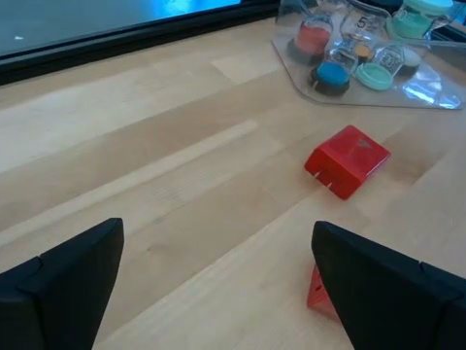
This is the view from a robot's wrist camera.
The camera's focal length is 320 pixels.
[request] Sideways, where's the red charger block seen at <349, 156> compared to the fingertips? Tell me briefly.
[reply] I'd say 0.125 m to the right.
[request] How far forward along the approach axis does the red charger block seen at <349, 156> sit relative to the gripper's fingertips? Tell me briefly.
[reply] About 0.156 m.
